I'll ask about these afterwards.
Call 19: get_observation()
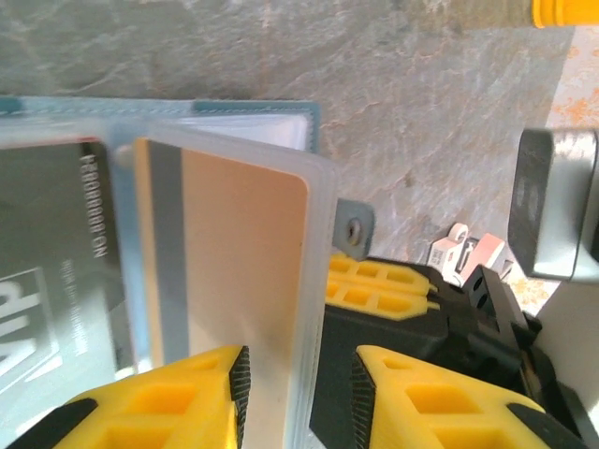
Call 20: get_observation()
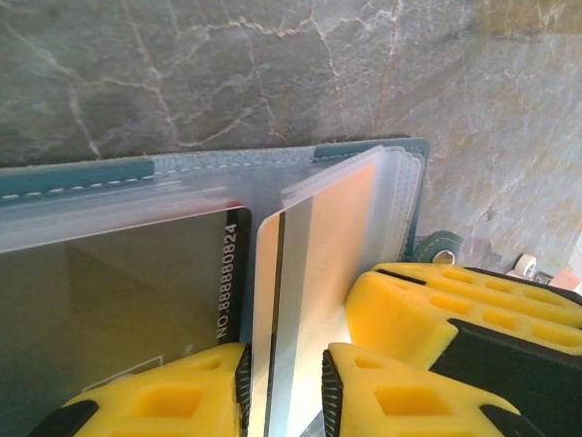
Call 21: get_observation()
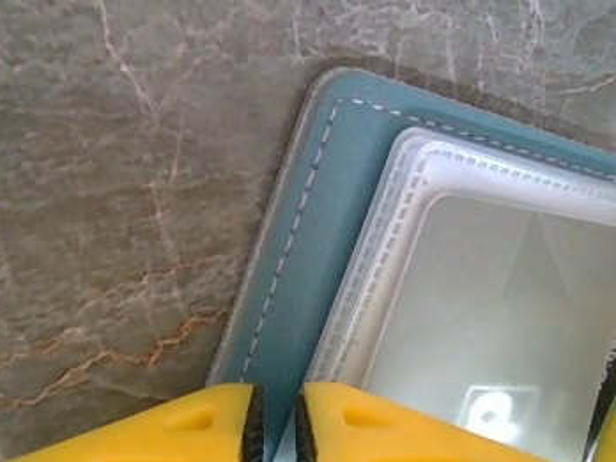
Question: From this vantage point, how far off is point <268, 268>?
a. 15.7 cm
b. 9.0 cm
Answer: b

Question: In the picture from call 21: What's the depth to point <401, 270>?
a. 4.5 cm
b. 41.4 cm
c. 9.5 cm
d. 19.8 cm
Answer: c

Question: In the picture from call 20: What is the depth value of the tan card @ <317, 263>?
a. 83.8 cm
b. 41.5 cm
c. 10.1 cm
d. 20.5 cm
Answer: c

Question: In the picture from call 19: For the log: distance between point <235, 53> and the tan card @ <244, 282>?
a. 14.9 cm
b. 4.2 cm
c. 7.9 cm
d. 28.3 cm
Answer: c

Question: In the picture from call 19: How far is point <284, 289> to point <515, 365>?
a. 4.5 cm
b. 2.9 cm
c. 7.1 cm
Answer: c

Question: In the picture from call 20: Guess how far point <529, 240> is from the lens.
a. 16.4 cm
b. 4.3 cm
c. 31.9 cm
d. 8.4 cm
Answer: c

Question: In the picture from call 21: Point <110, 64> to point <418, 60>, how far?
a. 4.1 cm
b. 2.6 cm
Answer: a

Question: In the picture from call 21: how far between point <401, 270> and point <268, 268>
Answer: 1.8 cm

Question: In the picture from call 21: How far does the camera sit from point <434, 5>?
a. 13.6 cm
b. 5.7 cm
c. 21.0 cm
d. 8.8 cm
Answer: d

